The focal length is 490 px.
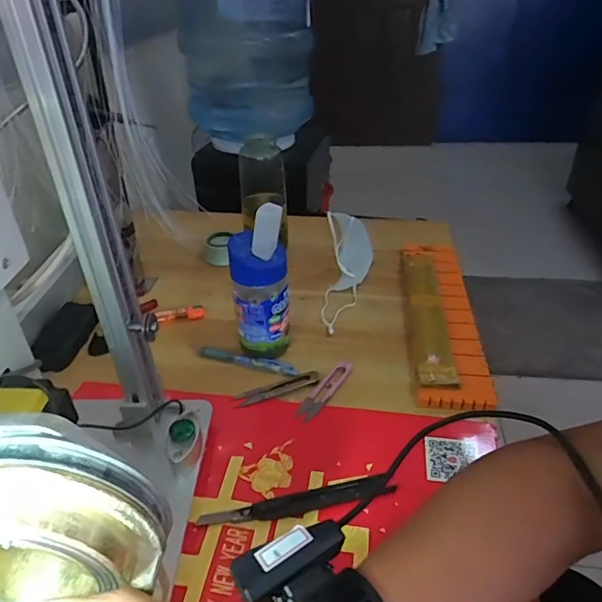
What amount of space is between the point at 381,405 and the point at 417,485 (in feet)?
0.337

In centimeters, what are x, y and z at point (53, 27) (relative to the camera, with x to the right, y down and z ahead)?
(-15.3, -16.9, 30.0)

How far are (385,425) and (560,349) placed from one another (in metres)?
1.282

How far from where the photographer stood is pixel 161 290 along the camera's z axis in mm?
723

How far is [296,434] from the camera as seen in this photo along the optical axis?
1.647ft

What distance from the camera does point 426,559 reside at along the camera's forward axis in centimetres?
27.9

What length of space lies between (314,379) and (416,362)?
4.82 inches

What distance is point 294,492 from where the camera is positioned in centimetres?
45.0

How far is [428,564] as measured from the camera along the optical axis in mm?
278

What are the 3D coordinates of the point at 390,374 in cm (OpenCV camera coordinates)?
(10.6, 8.7, 58.0)

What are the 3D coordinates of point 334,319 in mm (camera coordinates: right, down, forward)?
(45, 25, 661)

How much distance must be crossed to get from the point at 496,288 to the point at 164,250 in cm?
132.0

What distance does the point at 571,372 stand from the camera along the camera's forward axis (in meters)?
1.515

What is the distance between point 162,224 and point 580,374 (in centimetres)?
134.1

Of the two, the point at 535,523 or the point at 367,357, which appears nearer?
the point at 535,523

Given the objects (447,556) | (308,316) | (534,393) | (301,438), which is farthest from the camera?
(534,393)

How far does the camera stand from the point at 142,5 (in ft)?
3.258

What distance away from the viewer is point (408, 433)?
1.633 feet

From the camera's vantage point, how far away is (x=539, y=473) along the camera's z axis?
1.043 ft

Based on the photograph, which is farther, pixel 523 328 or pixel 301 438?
pixel 523 328

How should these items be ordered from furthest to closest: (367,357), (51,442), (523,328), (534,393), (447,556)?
1. (523,328)
2. (534,393)
3. (367,357)
4. (447,556)
5. (51,442)

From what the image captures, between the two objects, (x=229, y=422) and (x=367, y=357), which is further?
(x=367, y=357)

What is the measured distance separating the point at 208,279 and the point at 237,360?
19.0cm
